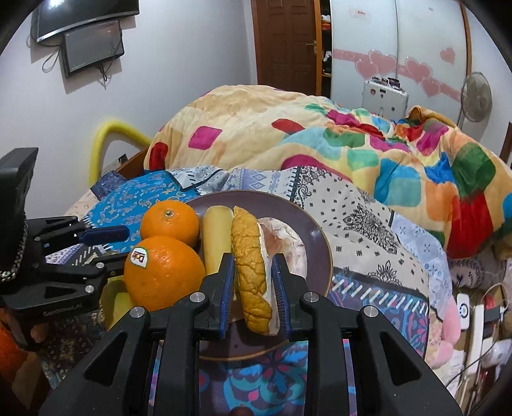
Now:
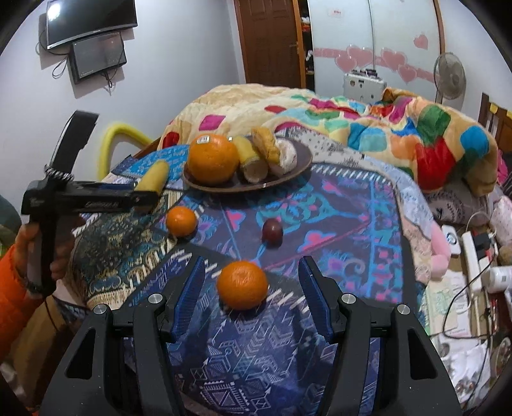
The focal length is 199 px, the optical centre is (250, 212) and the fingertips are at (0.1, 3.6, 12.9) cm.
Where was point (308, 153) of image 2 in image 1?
[325, 246]
